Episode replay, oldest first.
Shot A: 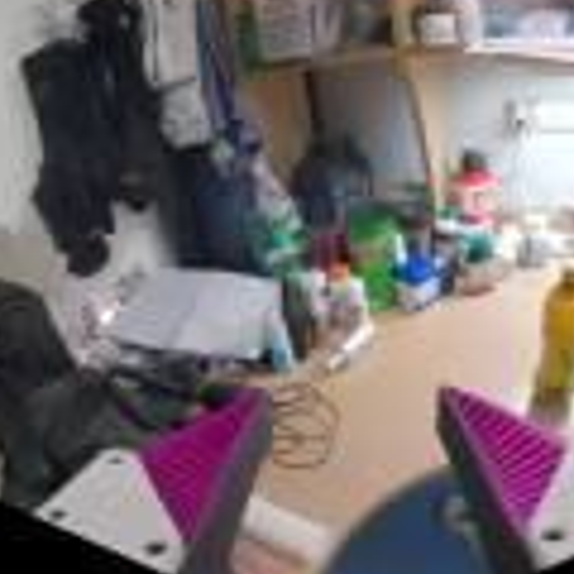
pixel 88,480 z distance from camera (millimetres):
89
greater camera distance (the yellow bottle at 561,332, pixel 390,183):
pixel 390,183
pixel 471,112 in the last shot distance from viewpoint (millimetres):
937
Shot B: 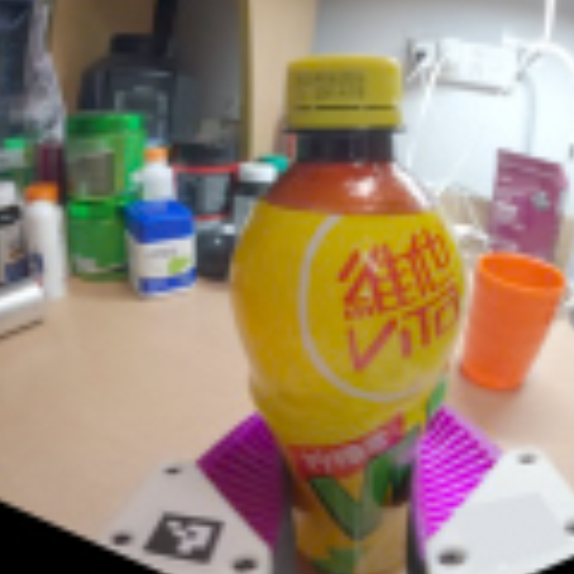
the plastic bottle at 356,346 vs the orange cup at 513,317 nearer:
plastic bottle
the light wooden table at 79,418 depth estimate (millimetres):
249
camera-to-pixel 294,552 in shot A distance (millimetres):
386
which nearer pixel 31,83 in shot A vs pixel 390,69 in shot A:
pixel 31,83 in shot A
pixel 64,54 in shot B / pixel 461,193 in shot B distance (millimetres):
706
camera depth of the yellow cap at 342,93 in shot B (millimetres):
74
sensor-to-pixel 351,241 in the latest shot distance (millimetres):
74
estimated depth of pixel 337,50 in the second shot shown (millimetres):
683
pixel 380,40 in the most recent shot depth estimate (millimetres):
644
